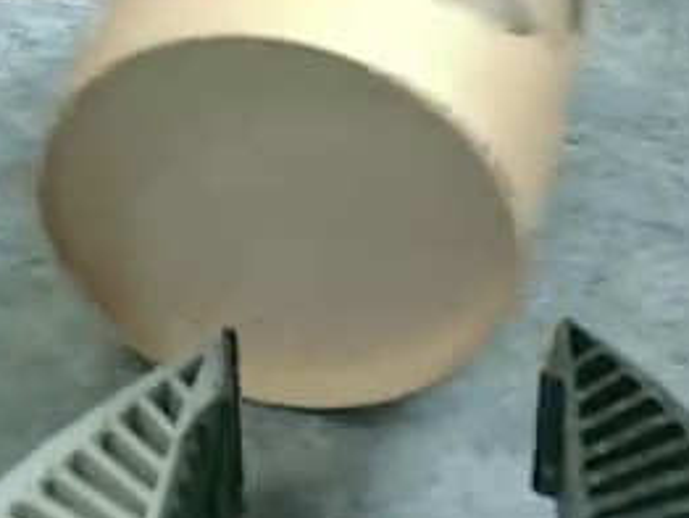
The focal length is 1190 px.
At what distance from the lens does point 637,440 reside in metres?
0.103

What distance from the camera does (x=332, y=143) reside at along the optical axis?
11.1cm

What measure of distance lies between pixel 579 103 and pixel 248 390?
9.2cm

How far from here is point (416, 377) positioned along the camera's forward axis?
0.130 meters

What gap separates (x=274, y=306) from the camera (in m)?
0.127

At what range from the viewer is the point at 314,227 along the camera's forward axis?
11.9 centimetres

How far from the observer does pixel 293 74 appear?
0.350 feet

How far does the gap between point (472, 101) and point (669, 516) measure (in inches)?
1.54

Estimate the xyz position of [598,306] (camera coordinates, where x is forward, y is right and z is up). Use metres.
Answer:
(0.162, 0.034, -0.006)

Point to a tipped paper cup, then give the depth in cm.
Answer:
[316, 130], 11.0 cm

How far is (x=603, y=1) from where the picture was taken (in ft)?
0.764

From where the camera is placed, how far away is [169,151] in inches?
4.53

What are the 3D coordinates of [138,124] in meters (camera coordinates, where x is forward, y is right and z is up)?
(0.113, -0.020, 0.013)

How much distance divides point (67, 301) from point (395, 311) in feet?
0.137
